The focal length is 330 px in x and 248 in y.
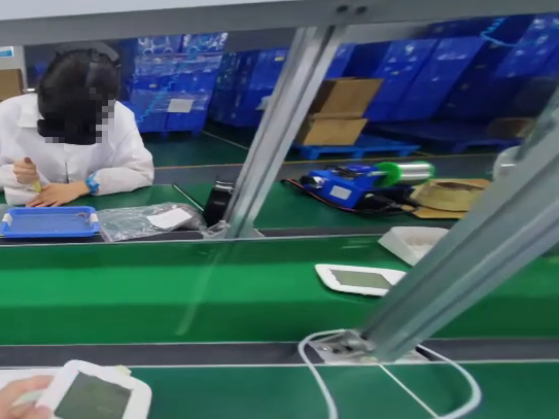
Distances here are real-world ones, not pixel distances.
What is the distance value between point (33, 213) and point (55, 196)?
4.77 inches

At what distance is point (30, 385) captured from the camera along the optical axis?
0.771ft

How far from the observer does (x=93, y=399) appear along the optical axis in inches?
10.34

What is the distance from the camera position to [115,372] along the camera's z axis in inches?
12.50

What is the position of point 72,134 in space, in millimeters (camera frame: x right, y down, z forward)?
(-358, -230, 645)

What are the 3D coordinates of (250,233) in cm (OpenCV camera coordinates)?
(-3.7, 6.2, 80.6)

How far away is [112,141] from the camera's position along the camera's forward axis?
929 mm

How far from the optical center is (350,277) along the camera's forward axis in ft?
2.400

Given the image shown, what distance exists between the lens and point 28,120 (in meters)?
0.781

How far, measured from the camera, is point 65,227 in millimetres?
639

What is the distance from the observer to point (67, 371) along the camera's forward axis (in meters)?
0.282

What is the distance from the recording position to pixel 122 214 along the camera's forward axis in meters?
0.765

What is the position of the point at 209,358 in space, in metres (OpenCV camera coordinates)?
(-0.062, 0.261, 0.472)
